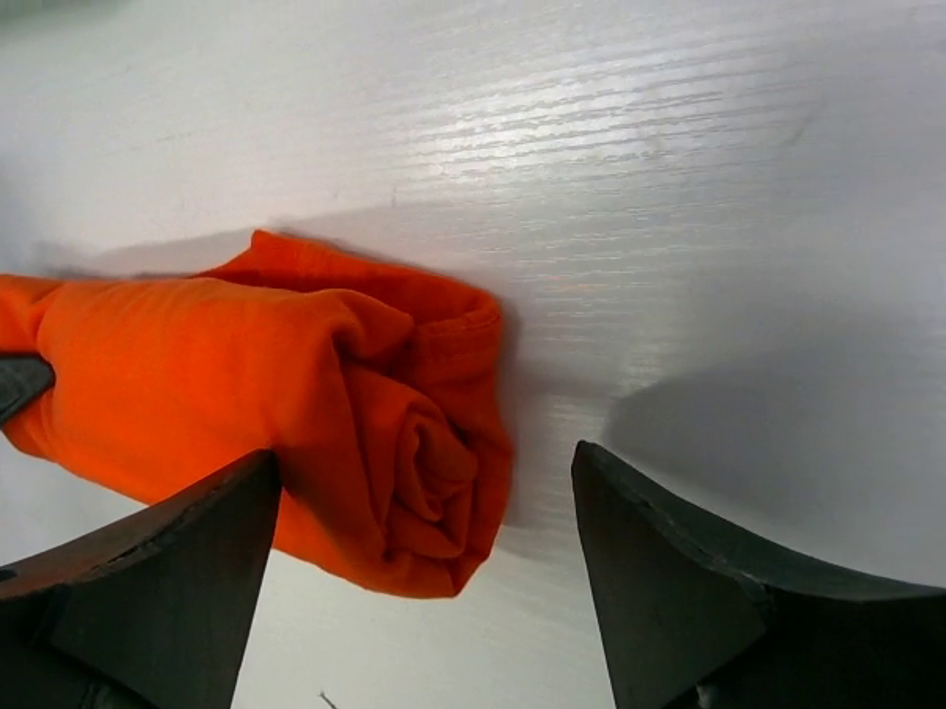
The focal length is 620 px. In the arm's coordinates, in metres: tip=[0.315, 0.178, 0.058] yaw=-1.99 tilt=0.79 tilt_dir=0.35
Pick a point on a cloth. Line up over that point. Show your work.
Cloth: pixel (352, 364)
Where the gripper would land: (425, 460)
Offset right in the picture: about -0.015 m
Offset up in the picture: about 0.024 m
Picture right, in the arm's axes = (cos(yaw), sin(yaw)) = (cos(-1.99), sin(-1.99)) = (-0.407, -0.913)
Picture up, in the arm's axes = (-sin(yaw), cos(yaw)) = (0.913, -0.407)
Move = offset right * picture right + offset up * picture up = -0.015 * (-0.407, -0.913) + 0.024 * (0.913, -0.407) = (0.028, 0.004) m
Target = tip + move = (0.315, 0.178) + (0.028, 0.004) = (0.343, 0.182) m
Length of the move = sqrt(0.028^2 + 0.004^2) = 0.028 m
Already lined up (within 0.02 m)? 0.028 >= 0.02, so no
